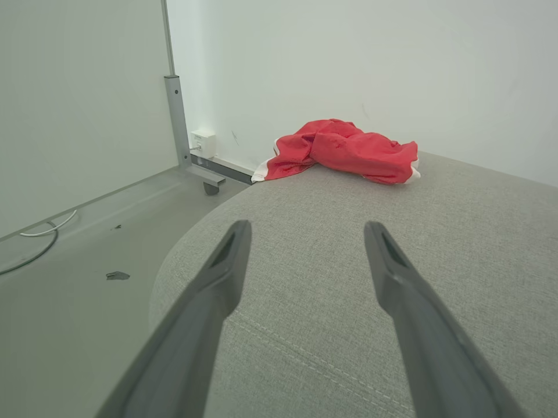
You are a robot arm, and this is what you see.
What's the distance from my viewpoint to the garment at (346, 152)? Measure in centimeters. 37.7 centimeters
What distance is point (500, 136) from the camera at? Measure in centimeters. 60.1 centimeters
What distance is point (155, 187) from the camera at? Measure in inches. 44.6 inches
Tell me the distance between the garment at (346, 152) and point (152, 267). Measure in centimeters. 60.8 centimeters
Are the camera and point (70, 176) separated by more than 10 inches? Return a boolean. true
